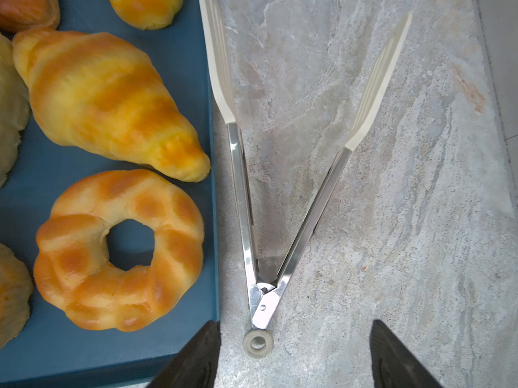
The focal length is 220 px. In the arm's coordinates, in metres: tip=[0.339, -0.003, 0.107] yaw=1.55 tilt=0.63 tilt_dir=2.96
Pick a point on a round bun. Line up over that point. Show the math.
Round bun: at (105, 296)
Going straight down, the gripper lands at: (275, 294)
Error right in the picture ≈ -0.115 m
Error up in the picture ≈ 0.005 m
Picture right, in the arm's axes = (cos(yaw), sin(yaw)) = (cos(1.55), sin(1.55)) = (0.021, 1.000)
Picture up, in the arm's axes = (-sin(yaw), cos(yaw)) = (-1.000, 0.021)
Move = error right × picture right + error up × picture up = -0.115 × (0.021, 1.000) + 0.005 × (-1.000, 0.021) = (-0.007, -0.115) m
New position = tip + move = (0.339, -0.003) + (-0.007, -0.115) = (0.332, -0.118) m
Length of the move = √((-0.007)² + (-0.115)²) = 0.115 m
Lined up before moving (within 0.02 m)? 0.115 ≥ 0.02, so no
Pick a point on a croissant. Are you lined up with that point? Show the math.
Croissant: at (103, 105)
Going straight down, the gripper lands at: (275, 294)
Error right in the picture ≈ -0.111 m
Error up in the picture ≈ 0.117 m
Picture right, in the arm's axes = (cos(yaw), sin(yaw)) = (cos(1.55), sin(1.55)) = (0.021, 1.000)
Picture up, in the arm's axes = (-sin(yaw), cos(yaw)) = (-1.000, 0.021)
Move = error right × picture right + error up × picture up = -0.111 × (0.021, 1.000) + 0.117 × (-1.000, 0.021) = (-0.119, -0.109) m
New position = tip + move = (0.339, -0.003) + (-0.119, -0.109) = (0.220, -0.112) m
Length of the move = √((-0.119)² + (-0.109)²) = 0.161 m
Lined up (within 0.02 m)? 0.161 ≥ 0.02, so no
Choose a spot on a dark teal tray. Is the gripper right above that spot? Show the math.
Dark teal tray: at (58, 354)
Going straight down, the gripper lands at: (275, 294)
Error right in the picture ≈ -0.161 m
Error up in the picture ≈ -0.039 m
Picture right, in the arm's axes = (cos(yaw), sin(yaw)) = (cos(1.55), sin(1.55)) = (0.021, 1.000)
Picture up, in the arm's axes = (-sin(yaw), cos(yaw)) = (-1.000, 0.021)
Move = error right × picture right + error up × picture up = -0.161 × (0.021, 1.000) + (-0.039) × (-1.000, 0.021) = (0.036, -0.162) m
New position = tip + move = (0.339, -0.003) + (0.036, -0.162) = (0.375, -0.165) m
Length of the move = √(0.036² + (-0.162)²) = 0.166 m
Lined up (within 0.02 m)? 0.166 ≥ 0.02, so no
